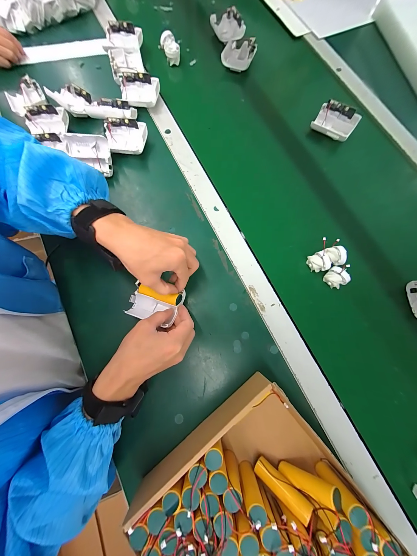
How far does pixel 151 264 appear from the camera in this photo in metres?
0.240

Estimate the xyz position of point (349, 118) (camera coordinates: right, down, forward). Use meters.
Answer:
(0.301, -0.339, 0.415)

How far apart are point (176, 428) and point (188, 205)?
0.381 metres

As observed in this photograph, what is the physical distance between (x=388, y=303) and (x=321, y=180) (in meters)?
0.276

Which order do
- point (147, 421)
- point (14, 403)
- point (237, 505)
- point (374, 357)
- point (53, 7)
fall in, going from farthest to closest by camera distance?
point (53, 7) → point (374, 357) → point (147, 421) → point (237, 505) → point (14, 403)

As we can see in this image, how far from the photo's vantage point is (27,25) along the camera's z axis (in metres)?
0.472

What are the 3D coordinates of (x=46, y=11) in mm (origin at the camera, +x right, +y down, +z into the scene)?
(-392, -644, 471)

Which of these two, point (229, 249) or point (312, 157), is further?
point (312, 157)

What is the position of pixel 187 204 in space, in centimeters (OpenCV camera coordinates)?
(-4.2, -14.6, 38.5)

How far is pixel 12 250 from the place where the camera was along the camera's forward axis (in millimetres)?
248

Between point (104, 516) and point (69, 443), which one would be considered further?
point (104, 516)

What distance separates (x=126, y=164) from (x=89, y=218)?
25.3 centimetres

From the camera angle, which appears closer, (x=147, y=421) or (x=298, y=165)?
(x=147, y=421)

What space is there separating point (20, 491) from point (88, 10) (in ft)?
3.179

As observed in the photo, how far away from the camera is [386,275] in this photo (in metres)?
0.364

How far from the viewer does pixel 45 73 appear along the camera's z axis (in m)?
0.481

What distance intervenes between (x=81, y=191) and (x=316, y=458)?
0.481 metres

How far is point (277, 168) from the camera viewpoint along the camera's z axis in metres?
0.426

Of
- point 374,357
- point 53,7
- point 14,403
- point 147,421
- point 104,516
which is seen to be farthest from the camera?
point 104,516

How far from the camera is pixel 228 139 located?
17.08 inches

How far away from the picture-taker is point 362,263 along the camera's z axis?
37.2 centimetres

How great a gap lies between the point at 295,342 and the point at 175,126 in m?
0.501

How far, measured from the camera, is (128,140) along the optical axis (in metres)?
0.399
